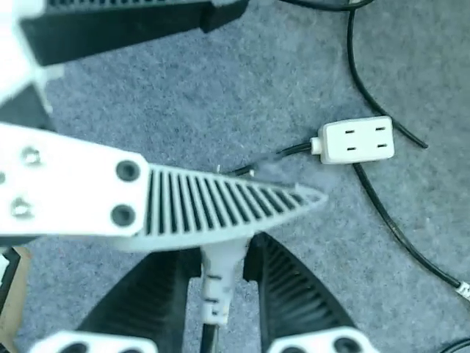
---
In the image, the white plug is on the right.
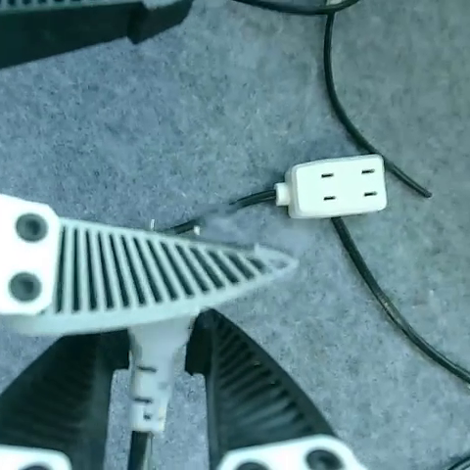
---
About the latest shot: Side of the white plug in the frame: right.
